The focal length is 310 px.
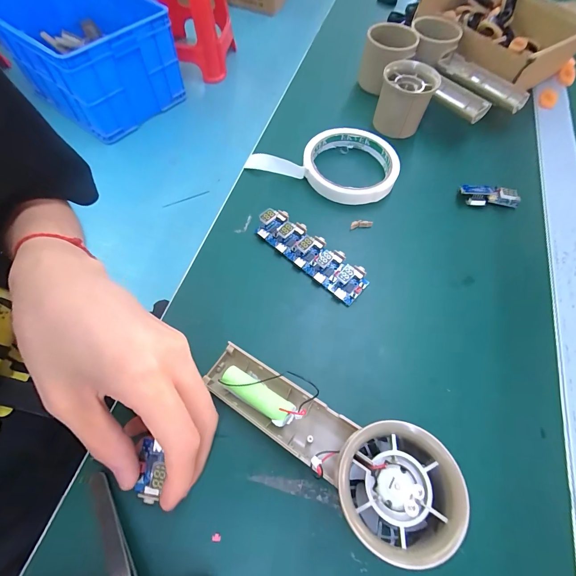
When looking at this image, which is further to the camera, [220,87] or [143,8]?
[220,87]

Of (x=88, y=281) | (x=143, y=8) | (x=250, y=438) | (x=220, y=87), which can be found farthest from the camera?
(x=220, y=87)

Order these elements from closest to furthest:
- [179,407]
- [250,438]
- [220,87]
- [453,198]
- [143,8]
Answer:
1. [179,407]
2. [250,438]
3. [453,198]
4. [143,8]
5. [220,87]

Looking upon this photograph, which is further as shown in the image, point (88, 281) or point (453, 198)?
point (453, 198)

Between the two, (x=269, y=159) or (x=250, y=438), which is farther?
(x=269, y=159)

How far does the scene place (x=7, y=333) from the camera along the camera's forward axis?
26.1 centimetres

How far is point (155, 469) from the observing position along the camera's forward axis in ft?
0.561

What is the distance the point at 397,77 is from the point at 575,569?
416 mm

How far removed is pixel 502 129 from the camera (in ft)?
1.123

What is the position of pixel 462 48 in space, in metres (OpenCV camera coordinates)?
(0.206, -0.283, 0.362)

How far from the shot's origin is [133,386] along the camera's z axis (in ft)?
0.476

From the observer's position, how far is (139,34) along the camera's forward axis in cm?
107.3

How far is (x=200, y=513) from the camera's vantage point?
0.185 metres

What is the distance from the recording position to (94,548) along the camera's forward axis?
18.2 centimetres

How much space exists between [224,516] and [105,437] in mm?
86

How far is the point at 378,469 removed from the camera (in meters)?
0.160

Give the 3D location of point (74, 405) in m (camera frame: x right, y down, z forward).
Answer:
(-0.110, 0.061, 0.159)

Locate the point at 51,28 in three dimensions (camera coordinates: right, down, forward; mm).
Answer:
(-947, -1037, 1225)

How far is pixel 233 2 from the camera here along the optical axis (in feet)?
5.361

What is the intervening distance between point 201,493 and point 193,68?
1633mm

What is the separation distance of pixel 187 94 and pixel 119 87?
1.134 ft

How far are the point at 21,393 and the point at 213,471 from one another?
0.221m

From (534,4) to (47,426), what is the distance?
0.716 meters
